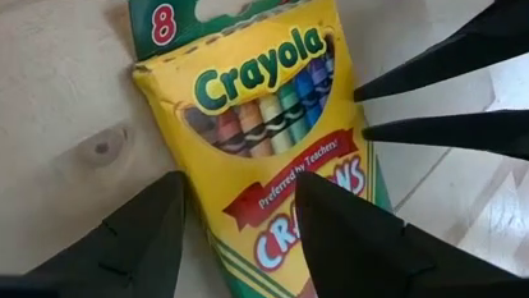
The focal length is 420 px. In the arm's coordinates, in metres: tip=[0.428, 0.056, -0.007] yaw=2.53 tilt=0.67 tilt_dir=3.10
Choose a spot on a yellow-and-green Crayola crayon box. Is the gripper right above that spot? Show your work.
Yellow-and-green Crayola crayon box: at (247, 90)
Going straight down, the gripper lands at: (242, 186)
Gap right in the picture ≈ 0.001 m
Gap up in the picture ≈ 0.025 m
Picture right, in the arm's axes = (cos(yaw), sin(yaw)) = (cos(2.53), sin(2.53)) = (-0.819, 0.574)
Picture up, in the arm's axes = (-sin(yaw), cos(yaw)) = (-0.574, -0.819)
Move = gap right * picture right + gap up * picture up = 0.001 * (-0.819, 0.574) + 0.025 * (-0.574, -0.819) = (-0.015, -0.020) m
Goal = tip + move = (0.428, 0.056) + (-0.015, -0.020) = (0.413, 0.036) m
Distance to move = sqrt((-0.015)^2 + (-0.020)^2) = 0.025 m
Lined up (within 0.02 m)? 0.025 >= 0.02, so no
